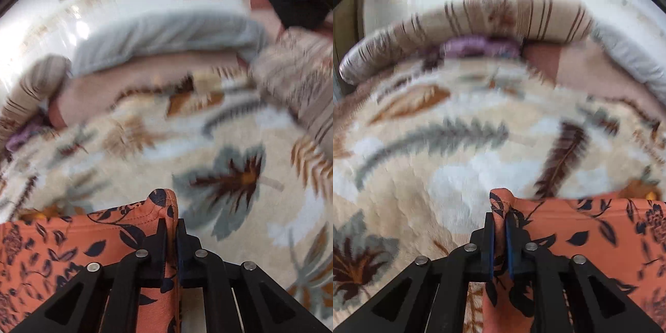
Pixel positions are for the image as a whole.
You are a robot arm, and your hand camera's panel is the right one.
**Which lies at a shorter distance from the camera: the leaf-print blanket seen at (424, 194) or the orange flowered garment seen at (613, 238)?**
the orange flowered garment

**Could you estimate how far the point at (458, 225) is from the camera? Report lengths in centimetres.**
13.0 cm

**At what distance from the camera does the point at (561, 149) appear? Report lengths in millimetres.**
216 mm

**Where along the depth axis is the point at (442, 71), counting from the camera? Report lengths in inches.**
12.6 in

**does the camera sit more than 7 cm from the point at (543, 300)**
no

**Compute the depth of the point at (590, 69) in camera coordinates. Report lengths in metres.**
0.357 m

